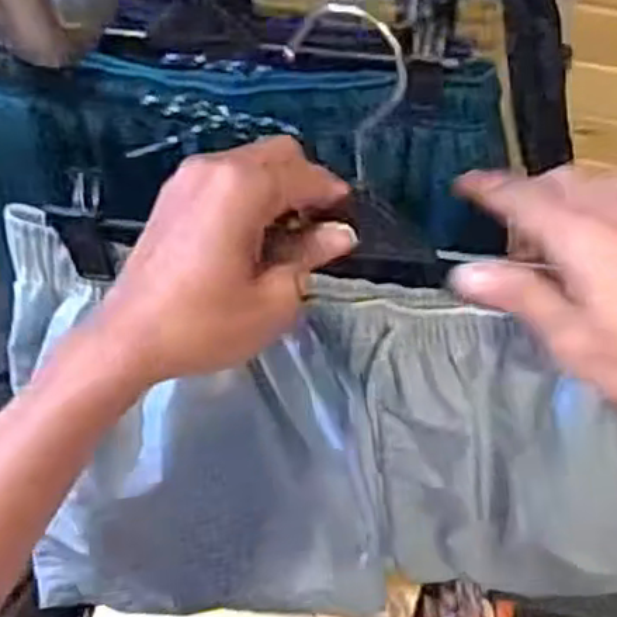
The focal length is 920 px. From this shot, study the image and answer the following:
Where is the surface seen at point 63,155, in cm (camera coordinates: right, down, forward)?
(-15.5, -9.7, 62.1)

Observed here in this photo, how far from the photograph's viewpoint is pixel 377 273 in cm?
61.5

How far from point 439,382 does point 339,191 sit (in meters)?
0.140

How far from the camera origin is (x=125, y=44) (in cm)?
56.5

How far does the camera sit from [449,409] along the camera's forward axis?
1.686ft

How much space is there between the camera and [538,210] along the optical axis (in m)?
0.367

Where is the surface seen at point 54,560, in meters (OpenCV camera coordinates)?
(-0.200, 0.201, 0.748)

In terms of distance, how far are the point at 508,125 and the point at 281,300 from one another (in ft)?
1.006

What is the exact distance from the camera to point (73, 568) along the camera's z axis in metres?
0.741

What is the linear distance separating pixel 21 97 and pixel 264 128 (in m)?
0.154

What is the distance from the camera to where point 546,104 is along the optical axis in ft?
2.378

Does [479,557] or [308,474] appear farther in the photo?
[479,557]

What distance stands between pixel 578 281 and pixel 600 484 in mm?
205

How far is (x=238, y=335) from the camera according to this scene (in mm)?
372

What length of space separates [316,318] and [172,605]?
1.357ft

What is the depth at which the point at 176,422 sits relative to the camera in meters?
0.527

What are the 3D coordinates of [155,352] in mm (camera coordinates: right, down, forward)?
(-58, 17, 360)

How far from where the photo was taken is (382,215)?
600 millimetres

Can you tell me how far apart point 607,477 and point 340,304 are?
0.189 m
